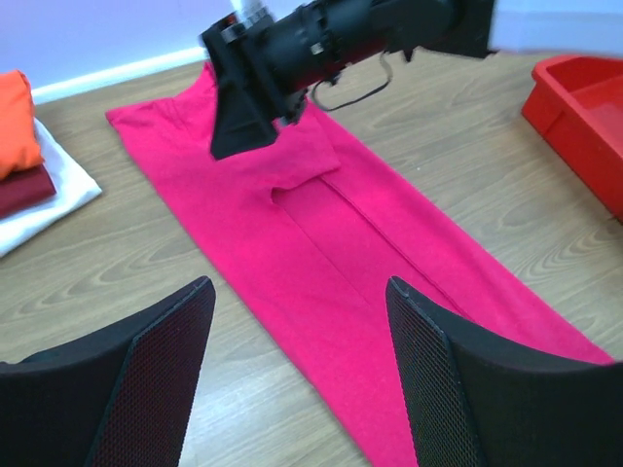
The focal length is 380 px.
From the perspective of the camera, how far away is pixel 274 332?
0.41m

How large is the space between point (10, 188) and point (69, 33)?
0.849 ft

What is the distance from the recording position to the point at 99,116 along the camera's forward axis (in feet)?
1.78

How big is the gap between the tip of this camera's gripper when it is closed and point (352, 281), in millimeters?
296

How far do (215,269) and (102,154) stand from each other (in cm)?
24.0

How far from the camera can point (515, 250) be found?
467mm

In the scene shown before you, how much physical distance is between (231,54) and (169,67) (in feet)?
1.20

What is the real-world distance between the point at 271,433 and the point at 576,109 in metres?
0.52

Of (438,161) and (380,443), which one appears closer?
(380,443)

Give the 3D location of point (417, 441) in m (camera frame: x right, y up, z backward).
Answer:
(0.030, -0.059, -0.110)

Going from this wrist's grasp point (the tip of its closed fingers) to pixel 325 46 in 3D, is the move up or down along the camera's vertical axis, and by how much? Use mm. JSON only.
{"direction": "up", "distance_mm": 164}

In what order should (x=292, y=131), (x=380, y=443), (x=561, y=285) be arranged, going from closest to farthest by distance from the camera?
(x=380, y=443) → (x=561, y=285) → (x=292, y=131)

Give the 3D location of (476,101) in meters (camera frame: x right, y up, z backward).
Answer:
(0.251, 0.211, -0.585)

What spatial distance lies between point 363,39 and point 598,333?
407 millimetres

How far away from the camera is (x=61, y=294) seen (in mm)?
423

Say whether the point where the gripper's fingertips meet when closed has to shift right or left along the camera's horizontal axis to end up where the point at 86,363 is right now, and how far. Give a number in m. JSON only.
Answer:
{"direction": "left", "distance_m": 0.036}

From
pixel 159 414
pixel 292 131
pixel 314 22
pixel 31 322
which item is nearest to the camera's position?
pixel 159 414

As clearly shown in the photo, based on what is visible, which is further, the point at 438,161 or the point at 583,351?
the point at 438,161

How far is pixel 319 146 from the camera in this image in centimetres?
51.6

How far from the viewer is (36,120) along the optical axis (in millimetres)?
521

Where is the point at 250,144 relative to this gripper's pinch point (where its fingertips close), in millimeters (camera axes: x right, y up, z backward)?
(-52, 105, -201)

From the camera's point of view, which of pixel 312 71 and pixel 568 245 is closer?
pixel 312 71

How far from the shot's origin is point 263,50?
0.993 ft

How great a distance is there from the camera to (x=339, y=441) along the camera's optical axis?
36.6 cm

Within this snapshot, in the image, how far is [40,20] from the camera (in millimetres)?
500

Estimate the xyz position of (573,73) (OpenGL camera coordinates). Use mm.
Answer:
(381, 242, -552)

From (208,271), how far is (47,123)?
34.0 cm
